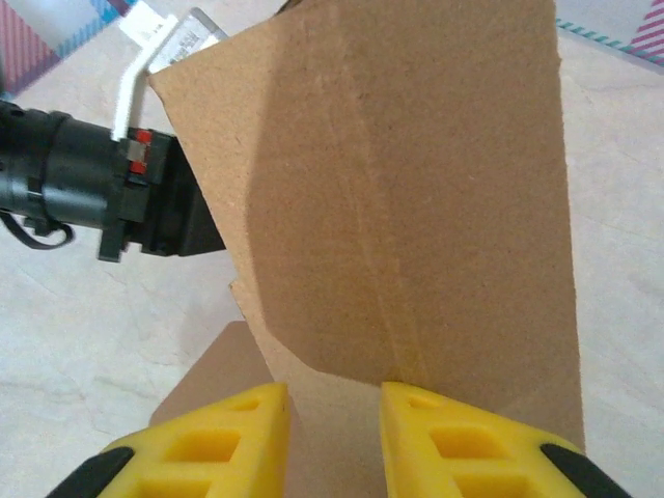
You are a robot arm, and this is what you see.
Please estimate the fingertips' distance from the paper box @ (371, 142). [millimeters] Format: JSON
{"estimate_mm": 59}
